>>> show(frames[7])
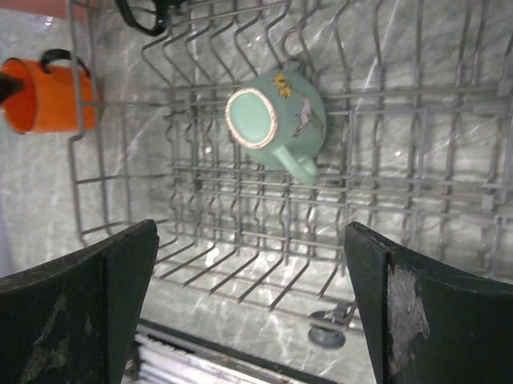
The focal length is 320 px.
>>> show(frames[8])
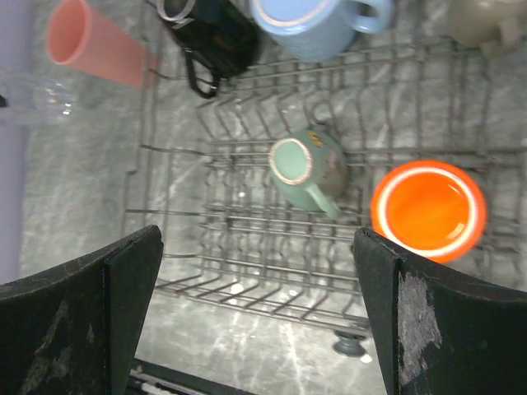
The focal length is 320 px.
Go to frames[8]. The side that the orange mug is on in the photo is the right.
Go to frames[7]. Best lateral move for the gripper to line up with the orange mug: left.
